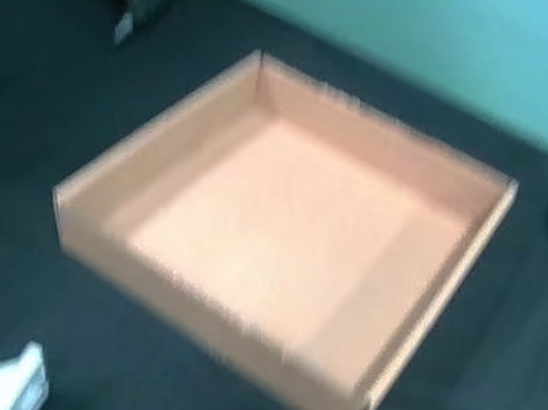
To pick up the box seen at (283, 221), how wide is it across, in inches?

8.1

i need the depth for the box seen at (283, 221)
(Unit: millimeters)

390

